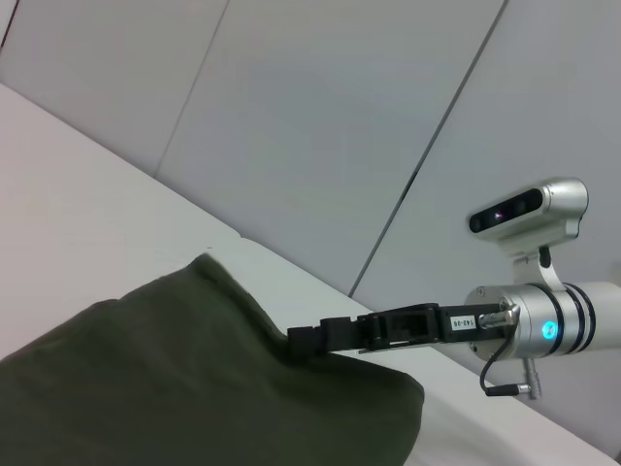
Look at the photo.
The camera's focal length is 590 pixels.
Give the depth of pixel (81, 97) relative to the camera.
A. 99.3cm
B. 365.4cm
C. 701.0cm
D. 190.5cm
A.

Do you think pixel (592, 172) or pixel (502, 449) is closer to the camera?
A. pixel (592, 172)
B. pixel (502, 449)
B.

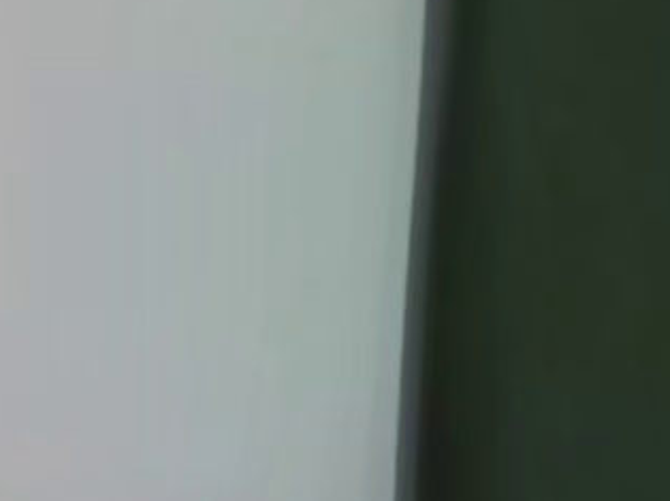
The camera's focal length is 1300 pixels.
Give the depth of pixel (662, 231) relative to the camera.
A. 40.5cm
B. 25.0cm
B.

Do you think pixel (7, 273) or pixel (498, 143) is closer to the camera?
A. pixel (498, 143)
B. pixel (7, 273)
B.

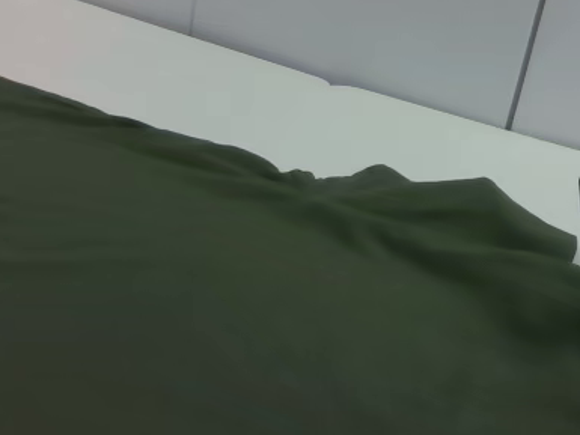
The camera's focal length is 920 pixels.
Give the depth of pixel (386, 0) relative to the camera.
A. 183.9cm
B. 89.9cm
B.

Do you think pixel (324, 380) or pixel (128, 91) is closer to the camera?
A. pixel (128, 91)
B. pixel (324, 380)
B.

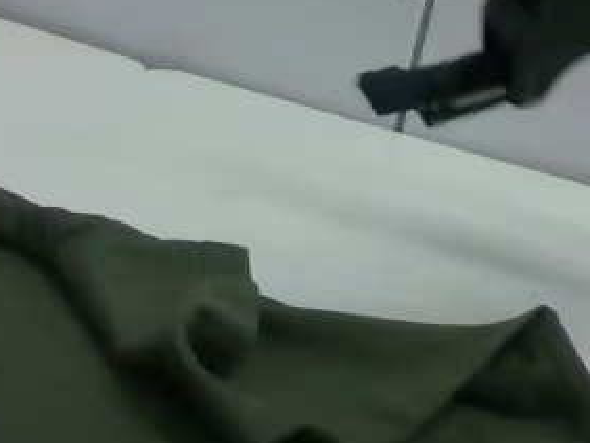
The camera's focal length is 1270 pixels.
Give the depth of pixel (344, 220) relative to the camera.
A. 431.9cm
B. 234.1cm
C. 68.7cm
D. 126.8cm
C.

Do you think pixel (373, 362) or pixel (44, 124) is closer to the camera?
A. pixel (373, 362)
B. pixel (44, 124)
A.

